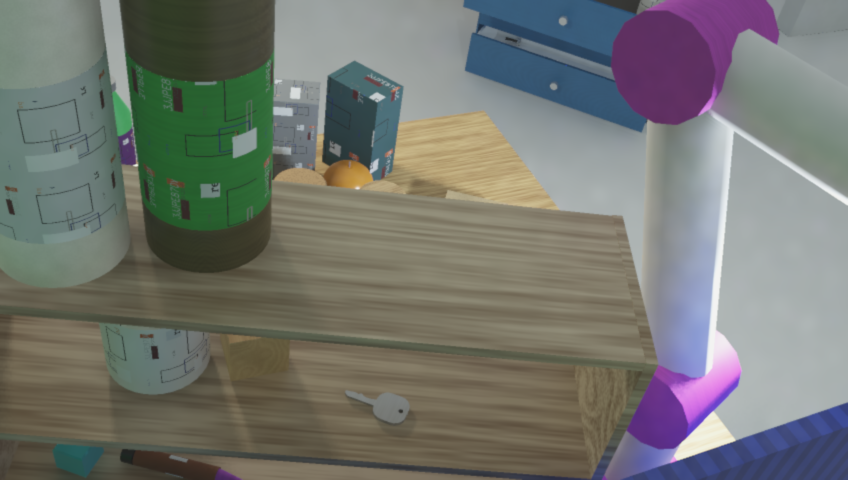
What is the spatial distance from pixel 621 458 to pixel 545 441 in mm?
296

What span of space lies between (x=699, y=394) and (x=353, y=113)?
676 millimetres

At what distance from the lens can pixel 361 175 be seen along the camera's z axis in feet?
4.259

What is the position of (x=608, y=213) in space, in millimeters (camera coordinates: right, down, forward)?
(538, -77, 2561)

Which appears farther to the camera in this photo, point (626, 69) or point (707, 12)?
point (626, 69)

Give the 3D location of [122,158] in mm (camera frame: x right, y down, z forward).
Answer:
(-430, -116, 1251)

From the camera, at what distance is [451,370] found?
29.74 inches

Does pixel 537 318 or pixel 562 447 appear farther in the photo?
pixel 562 447

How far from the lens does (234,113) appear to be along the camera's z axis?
20.57 inches

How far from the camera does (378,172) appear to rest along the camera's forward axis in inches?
54.42

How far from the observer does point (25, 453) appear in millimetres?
805

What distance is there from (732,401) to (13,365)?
1.784 metres

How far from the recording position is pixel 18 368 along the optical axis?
69.9 centimetres

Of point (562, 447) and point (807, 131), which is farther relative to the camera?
point (562, 447)

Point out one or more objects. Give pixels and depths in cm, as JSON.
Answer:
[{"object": "key", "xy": [384, 407], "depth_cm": 71.4}, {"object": "box", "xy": [361, 118], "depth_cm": 130.8}]

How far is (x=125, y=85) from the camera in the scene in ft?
8.880

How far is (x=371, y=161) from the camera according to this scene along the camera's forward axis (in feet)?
4.411

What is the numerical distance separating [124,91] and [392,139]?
1605 millimetres
